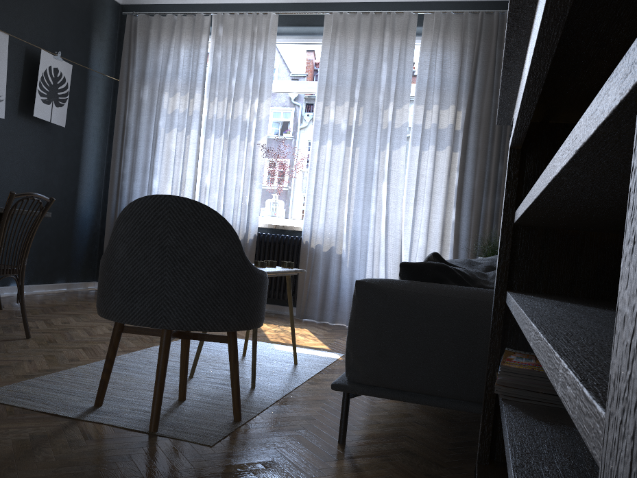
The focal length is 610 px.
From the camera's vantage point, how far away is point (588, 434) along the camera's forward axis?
399mm

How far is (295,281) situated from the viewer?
560cm

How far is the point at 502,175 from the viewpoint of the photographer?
16.6ft

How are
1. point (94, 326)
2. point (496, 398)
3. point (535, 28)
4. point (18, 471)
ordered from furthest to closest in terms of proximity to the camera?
point (94, 326) > point (496, 398) > point (18, 471) > point (535, 28)

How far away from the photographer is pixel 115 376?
2.76 metres

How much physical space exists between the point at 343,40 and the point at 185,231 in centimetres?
388

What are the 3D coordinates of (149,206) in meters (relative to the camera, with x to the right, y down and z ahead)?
(-0.56, -0.11, 2.02)

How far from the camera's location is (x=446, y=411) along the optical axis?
2.74 metres

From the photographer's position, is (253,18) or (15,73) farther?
(253,18)

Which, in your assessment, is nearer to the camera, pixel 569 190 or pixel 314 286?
pixel 569 190

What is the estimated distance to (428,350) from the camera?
199cm

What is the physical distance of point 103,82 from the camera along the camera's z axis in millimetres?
6133

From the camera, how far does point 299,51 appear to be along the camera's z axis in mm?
6002

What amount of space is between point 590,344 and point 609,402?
0.54 meters

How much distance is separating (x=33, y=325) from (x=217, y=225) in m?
2.38

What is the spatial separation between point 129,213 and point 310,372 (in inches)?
61.1

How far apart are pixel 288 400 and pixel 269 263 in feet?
2.84

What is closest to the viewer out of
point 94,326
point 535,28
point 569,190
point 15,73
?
point 569,190

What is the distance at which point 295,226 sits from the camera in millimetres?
5675

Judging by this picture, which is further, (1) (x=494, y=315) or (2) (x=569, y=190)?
(1) (x=494, y=315)

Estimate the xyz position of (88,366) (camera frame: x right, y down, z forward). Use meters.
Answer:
(-1.10, 0.61, 2.89)

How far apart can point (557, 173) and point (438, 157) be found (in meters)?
4.54

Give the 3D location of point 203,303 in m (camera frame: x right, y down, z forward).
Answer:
(-0.40, 0.22, 2.09)
